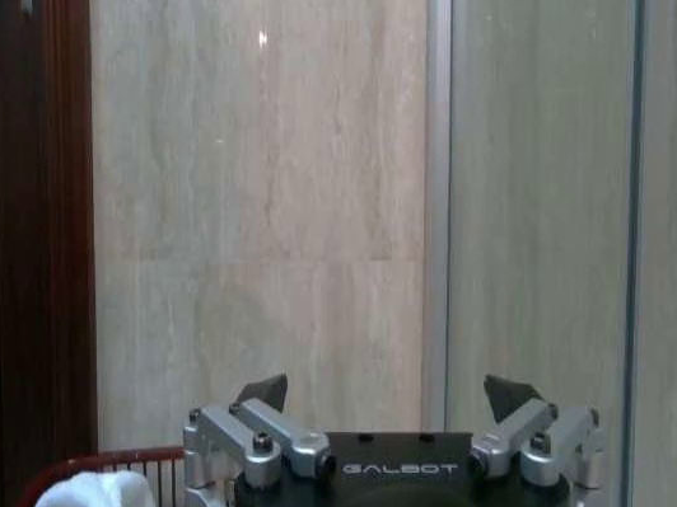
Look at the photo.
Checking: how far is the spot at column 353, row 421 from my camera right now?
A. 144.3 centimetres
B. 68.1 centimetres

B

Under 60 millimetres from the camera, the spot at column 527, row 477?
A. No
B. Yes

A

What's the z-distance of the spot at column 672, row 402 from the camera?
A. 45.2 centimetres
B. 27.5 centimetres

B

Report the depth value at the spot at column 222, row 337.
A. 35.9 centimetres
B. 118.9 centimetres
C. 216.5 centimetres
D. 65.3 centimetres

D

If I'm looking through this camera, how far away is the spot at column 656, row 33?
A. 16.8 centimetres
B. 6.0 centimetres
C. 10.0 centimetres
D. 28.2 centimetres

D

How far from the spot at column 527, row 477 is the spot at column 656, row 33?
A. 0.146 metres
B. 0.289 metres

B

